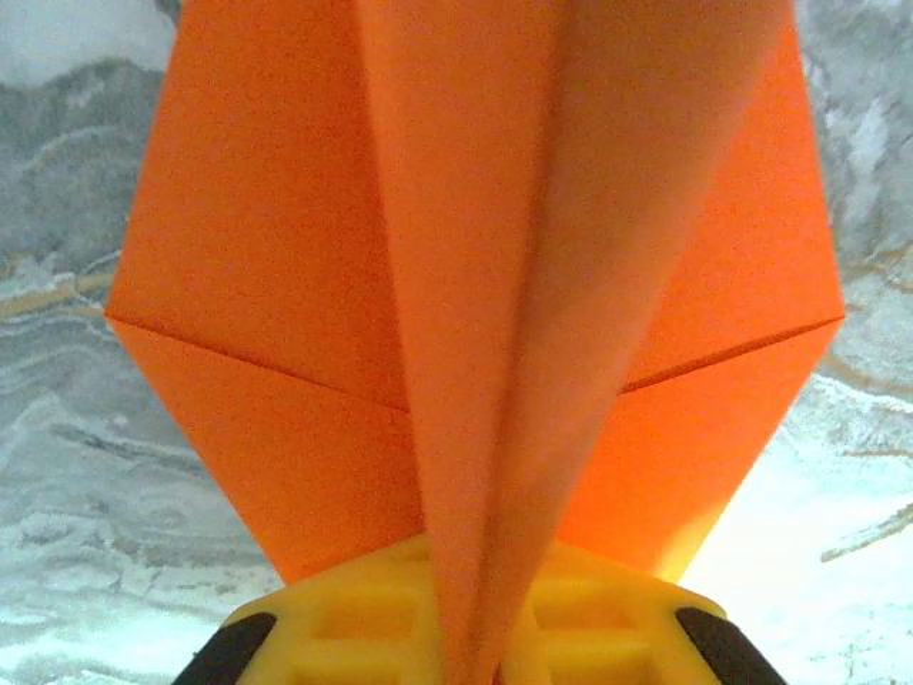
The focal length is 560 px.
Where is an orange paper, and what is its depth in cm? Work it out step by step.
Location: (360, 313)
Opposite edges: (124, 342), (825, 342)
Span in the image = 825 - 124 = 701 px
Actual span ≈ 9.5 cm
Depth = focal length * actual span / span in the image = 560 * 9.5 / 701 = 7.6 cm
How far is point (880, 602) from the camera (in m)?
0.111
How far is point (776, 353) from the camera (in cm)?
7.8
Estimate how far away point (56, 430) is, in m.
0.078
